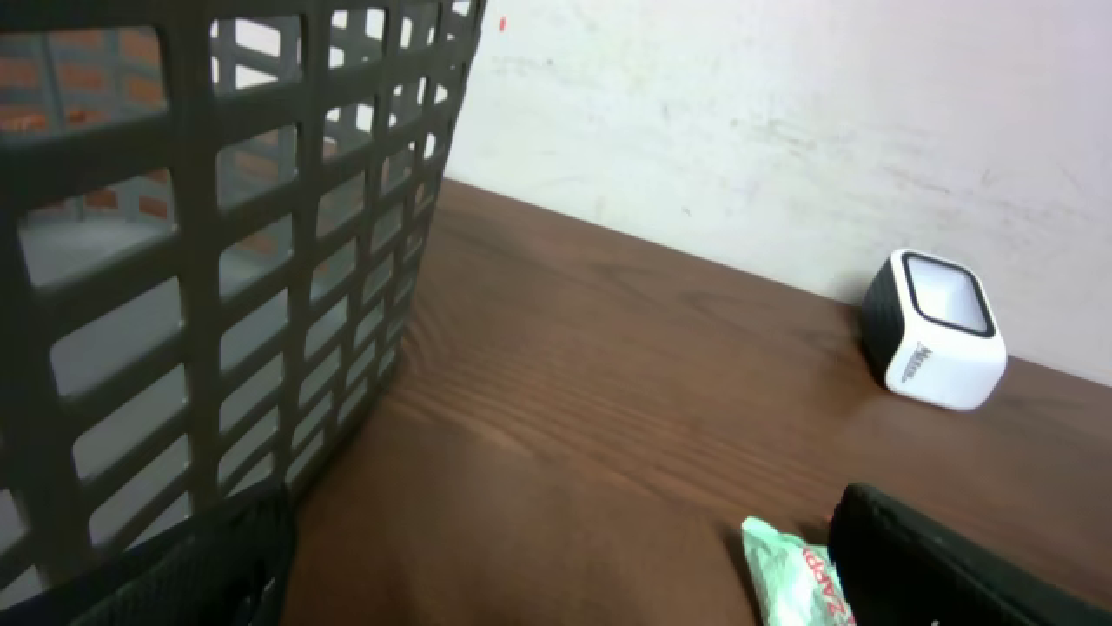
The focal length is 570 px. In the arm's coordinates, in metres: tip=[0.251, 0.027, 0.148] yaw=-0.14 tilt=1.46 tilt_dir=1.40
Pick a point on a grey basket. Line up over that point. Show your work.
Grey basket: at (226, 129)
Going straight down, the gripper lands: below the picture
Gap right in the picture ≈ -0.074 m
Gap up in the picture ≈ 0.048 m
Picture right, in the arm's axes = (cos(yaw), sin(yaw)) = (cos(-0.14), sin(-0.14)) = (0.990, -0.140)
Picture up, in the arm's axes = (-sin(yaw), cos(yaw)) = (0.140, 0.990)
Move = gap right × picture right + gap up × picture up = -0.074 × (0.990, -0.140) + 0.048 × (0.140, 0.990) = (-0.067, 0.058) m
New position = tip + move = (0.251, 0.027) + (-0.067, 0.058) = (0.184, 0.085) m
Distance to move = √((-0.067)² + 0.058²) = 0.089 m
Lined up to begin with (within 0.02 m)? 0.089 ≥ 0.02, so no
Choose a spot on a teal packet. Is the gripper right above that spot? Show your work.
Teal packet: at (796, 583)
Going straight down, the gripper lands: below the picture
Gap right in the picture ≈ 0.149 m
Gap up in the picture ≈ 0.091 m
Picture right, in the arm's axes = (cos(yaw), sin(yaw)) = (cos(-0.14), sin(-0.14)) = (0.990, -0.140)
Picture up, in the arm's axes = (-sin(yaw), cos(yaw)) = (0.140, 0.990)
Move = gap right × picture right + gap up × picture up = 0.149 × (0.990, -0.140) + 0.091 × (0.140, 0.990) = (0.160, 0.069) m
New position = tip + move = (0.251, 0.027) + (0.160, 0.069) = (0.411, 0.096) m
Distance to move = √(0.160² + 0.069²) = 0.174 m
Lined up (within 0.02 m)? 0.174 ≥ 0.02, so no
